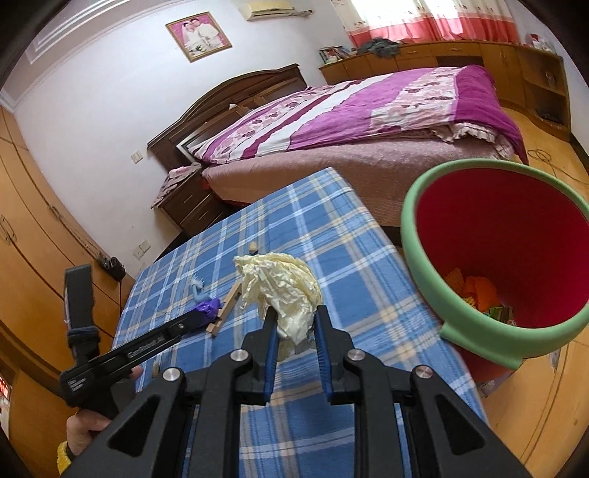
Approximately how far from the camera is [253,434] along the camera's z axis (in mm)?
150

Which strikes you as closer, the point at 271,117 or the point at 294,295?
the point at 294,295

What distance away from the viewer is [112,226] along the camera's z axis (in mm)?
1481

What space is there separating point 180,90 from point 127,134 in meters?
0.66

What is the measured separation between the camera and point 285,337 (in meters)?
0.11

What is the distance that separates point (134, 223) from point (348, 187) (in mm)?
1985

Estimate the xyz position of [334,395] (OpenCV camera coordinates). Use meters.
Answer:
(0.013, 0.048, 0.066)

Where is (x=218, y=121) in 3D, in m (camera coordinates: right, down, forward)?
(-0.736, -1.289, 1.805)

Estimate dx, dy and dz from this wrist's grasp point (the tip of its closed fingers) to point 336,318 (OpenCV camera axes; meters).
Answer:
(0.037, 0.021, 0.071)

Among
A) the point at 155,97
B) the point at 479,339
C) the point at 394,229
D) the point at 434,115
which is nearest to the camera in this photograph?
the point at 479,339

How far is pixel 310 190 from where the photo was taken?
38.7cm

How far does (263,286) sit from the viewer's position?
0.13 metres

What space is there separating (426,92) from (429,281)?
40.55 inches

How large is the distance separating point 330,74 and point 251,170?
2.70 metres

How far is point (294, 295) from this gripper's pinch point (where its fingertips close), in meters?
0.01

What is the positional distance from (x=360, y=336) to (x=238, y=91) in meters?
2.55

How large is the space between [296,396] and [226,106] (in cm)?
244.4

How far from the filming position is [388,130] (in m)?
0.58

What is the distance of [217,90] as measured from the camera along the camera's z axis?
1.72 metres

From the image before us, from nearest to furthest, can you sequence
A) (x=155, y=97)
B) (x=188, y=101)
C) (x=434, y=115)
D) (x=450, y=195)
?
(x=450, y=195) → (x=434, y=115) → (x=155, y=97) → (x=188, y=101)

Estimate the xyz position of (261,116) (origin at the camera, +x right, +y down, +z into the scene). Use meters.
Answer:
(-0.307, -1.270, 1.771)

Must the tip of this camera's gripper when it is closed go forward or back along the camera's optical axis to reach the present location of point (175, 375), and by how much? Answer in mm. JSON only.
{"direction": "back", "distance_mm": 66}

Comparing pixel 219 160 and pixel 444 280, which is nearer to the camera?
pixel 444 280

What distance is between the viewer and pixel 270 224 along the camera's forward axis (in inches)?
14.52

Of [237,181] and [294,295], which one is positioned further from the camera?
[237,181]

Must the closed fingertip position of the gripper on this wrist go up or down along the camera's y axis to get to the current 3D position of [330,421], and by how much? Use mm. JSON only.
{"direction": "down", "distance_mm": 90}

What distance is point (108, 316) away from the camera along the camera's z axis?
31.76 inches
